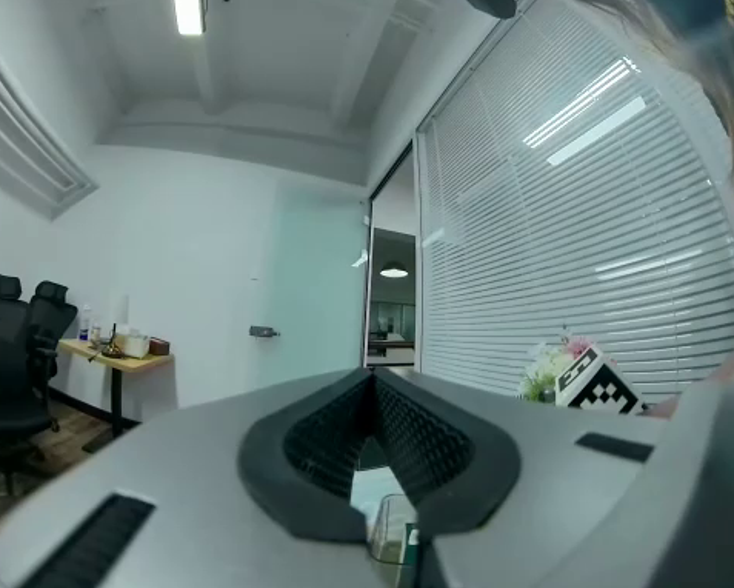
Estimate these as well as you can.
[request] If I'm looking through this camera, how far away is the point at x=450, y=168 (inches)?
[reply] 40.0 inches
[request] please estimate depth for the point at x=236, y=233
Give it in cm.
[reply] 179.9 centimetres
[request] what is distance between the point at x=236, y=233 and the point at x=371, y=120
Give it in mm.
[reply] 2143 millimetres
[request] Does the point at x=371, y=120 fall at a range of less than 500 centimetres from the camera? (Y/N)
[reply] Y
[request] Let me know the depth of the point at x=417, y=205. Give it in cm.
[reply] 126.7 centimetres
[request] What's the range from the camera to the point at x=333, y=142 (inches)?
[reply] 90.6 inches
